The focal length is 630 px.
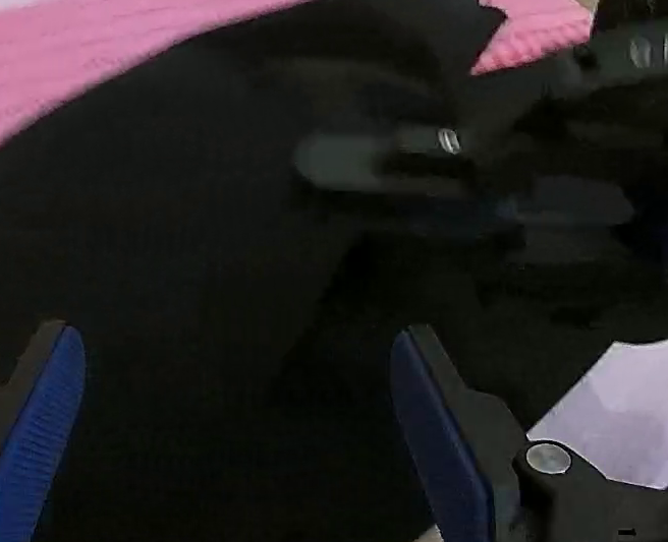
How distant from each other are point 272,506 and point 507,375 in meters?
0.12

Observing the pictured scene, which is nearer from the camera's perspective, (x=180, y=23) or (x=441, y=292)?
(x=441, y=292)

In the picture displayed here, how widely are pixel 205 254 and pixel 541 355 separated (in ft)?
0.50

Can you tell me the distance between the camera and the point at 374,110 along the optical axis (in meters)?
0.31

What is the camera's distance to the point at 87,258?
0.715 feet

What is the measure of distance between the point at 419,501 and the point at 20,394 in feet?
0.54

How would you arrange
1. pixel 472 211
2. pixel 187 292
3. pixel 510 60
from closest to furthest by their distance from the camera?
1. pixel 472 211
2. pixel 187 292
3. pixel 510 60

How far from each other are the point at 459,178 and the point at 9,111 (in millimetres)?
228

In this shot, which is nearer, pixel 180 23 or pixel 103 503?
pixel 103 503

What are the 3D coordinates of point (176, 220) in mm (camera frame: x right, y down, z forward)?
(-61, -19, 239)

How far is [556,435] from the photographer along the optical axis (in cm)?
25.3

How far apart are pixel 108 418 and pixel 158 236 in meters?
0.07

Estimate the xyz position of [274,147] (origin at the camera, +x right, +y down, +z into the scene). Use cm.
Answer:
(-2.6, -5.4, 27.3)

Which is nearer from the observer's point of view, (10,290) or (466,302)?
(10,290)

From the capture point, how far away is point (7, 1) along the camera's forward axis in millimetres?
314

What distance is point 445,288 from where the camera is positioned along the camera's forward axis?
0.27m

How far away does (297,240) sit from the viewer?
25.6 centimetres

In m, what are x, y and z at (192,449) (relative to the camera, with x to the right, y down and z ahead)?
(-0.045, 0.061, 0.199)

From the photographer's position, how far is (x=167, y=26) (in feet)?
1.12

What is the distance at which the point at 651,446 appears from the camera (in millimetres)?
265

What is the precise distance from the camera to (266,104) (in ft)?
0.93

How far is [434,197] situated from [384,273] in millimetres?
116

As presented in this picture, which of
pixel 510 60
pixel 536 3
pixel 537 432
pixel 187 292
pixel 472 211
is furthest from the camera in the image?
pixel 536 3
